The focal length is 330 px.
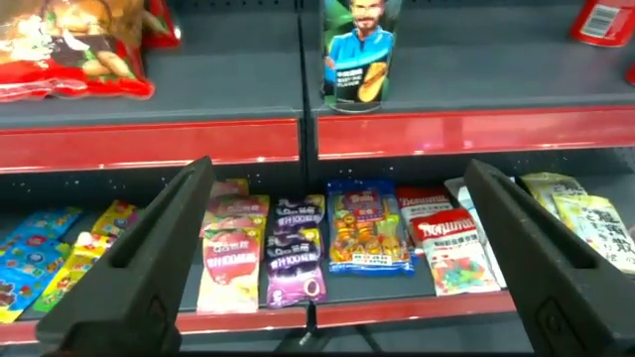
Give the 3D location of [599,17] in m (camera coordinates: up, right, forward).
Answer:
(0.210, 0.348, 0.401)

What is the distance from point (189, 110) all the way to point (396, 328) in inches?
35.62

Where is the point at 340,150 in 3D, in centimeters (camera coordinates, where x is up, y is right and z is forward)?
(3.5, 2.2, 31.1)

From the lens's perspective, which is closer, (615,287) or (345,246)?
(615,287)

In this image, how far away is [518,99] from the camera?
309mm

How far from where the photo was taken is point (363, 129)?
306mm

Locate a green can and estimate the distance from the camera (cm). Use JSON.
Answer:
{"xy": [359, 59], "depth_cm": 27.1}

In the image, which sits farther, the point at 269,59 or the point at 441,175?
the point at 441,175

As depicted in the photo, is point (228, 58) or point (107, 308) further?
point (228, 58)

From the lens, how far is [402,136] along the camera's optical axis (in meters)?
0.31

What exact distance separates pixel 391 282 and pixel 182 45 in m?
0.53

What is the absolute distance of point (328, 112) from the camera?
307 millimetres

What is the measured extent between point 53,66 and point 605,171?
1.16 meters

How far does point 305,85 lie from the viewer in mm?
354

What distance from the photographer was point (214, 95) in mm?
330

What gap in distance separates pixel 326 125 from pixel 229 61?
6.70 inches

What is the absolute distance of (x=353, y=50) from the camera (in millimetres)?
266

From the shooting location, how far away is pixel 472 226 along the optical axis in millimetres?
674
